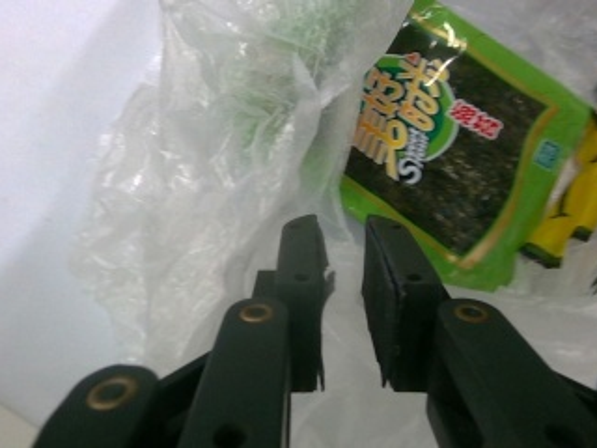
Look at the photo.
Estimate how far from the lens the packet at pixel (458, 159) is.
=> 155 mm
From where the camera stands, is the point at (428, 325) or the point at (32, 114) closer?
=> The point at (428, 325)
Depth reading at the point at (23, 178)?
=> 155 mm
